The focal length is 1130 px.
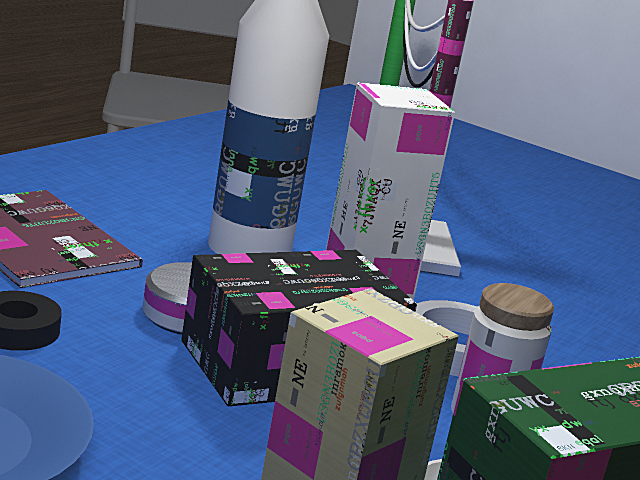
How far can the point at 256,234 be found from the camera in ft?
3.696

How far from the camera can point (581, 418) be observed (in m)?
0.490

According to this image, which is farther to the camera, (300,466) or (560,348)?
(560,348)

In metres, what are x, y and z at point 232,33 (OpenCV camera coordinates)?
(-0.232, -0.548, 2.995)

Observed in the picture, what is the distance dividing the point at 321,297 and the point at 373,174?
6.16 inches

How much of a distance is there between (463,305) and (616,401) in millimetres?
563

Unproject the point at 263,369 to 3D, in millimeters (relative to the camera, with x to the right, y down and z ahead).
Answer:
(-44, 101, 876)

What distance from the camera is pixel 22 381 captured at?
0.833 metres

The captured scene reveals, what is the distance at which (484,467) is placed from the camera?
0.495m

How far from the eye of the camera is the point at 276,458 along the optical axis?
2.133 ft

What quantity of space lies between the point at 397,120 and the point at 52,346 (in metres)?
0.351

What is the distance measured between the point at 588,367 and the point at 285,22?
0.601 metres

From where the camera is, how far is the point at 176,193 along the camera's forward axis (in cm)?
128.9

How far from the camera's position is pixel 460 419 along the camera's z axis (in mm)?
509

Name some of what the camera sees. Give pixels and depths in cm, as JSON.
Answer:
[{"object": "box", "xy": [391, 178], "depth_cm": 101.1}]

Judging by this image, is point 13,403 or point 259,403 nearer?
point 13,403

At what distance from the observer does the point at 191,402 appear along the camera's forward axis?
0.874m

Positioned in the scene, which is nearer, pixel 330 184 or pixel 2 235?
pixel 2 235
